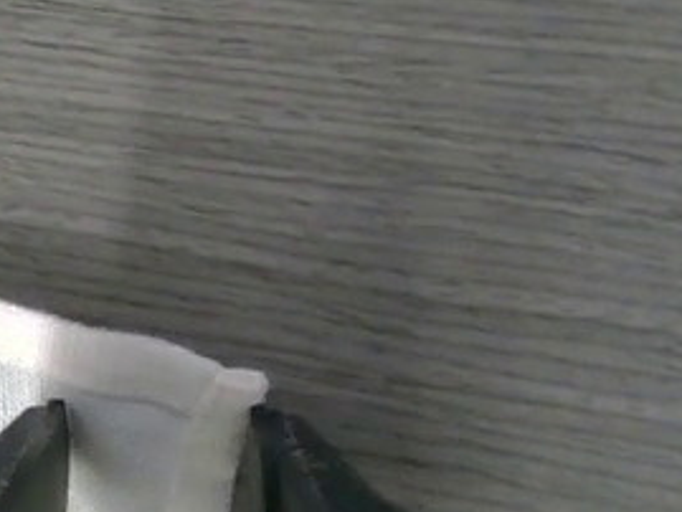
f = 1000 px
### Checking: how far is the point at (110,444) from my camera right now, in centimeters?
~14.9 cm.

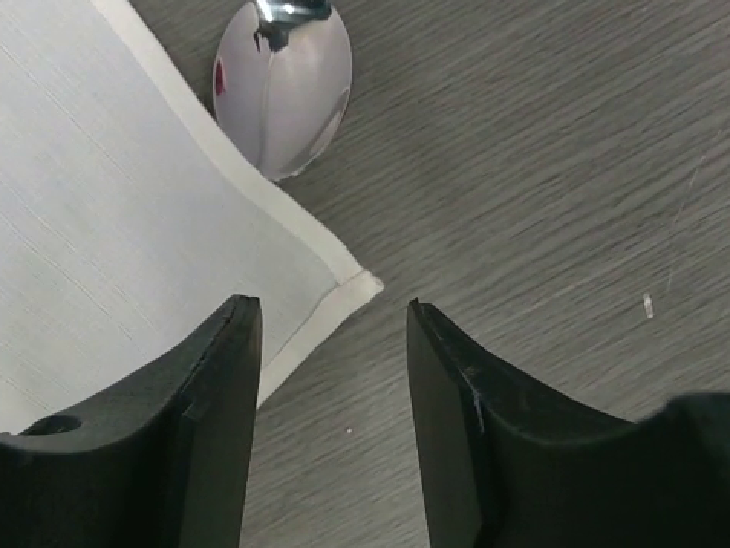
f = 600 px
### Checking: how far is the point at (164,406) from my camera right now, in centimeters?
~8.2 cm.

